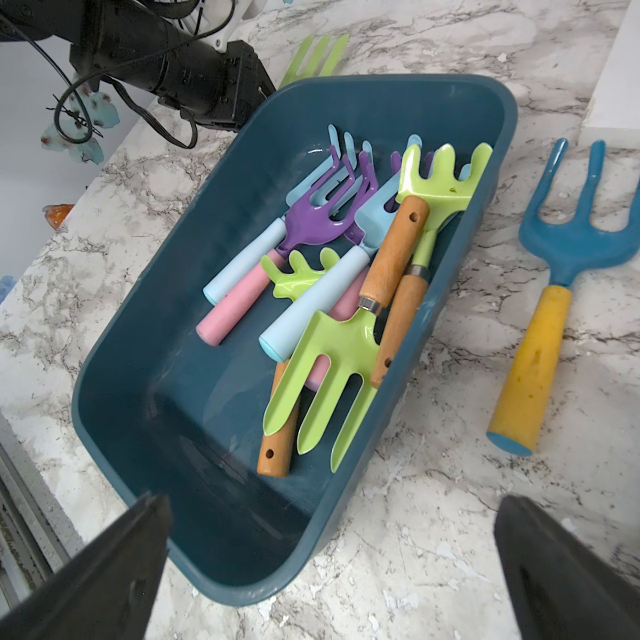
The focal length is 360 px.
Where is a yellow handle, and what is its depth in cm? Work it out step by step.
Location: (517, 418)
Edge pixels: (507, 451), (558, 286)
Apparent span = sqrt((558 - 507)**2 + (451 - 286)**2) = 173 px
True span ~ 10.2 cm
Depth = focal length * true span / apparent span = 360 * 10.2 / 173 = 21.2 cm
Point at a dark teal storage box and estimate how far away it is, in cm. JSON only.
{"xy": [172, 398], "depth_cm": 33.5}
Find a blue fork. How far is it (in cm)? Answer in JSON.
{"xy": [577, 247], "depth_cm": 23.8}
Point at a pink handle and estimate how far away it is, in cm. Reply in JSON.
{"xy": [225, 314], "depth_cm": 31.4}
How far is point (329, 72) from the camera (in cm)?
45.0
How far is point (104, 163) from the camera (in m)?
0.67
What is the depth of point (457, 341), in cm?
25.6
